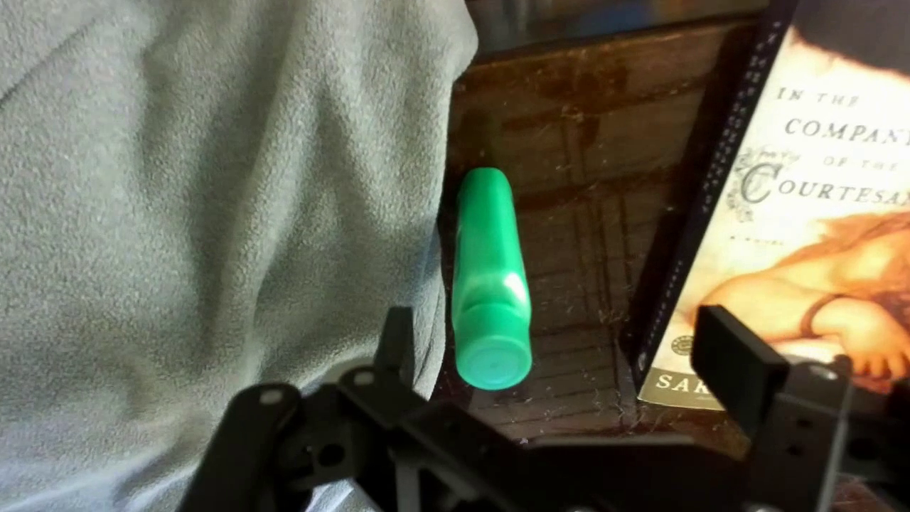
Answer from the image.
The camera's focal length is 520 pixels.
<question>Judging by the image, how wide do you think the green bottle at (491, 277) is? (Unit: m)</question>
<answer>0.024 metres, roughly.</answer>
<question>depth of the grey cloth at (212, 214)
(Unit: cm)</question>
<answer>18.6 centimetres from the camera.</answer>
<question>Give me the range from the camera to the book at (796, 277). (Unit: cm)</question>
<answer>Somewhere near 22.0 centimetres.</answer>
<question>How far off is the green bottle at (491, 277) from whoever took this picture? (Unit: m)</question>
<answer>Estimated at 0.159 metres.</answer>
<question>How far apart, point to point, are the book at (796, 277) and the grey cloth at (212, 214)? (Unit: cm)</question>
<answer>I get 23.3 centimetres.</answer>
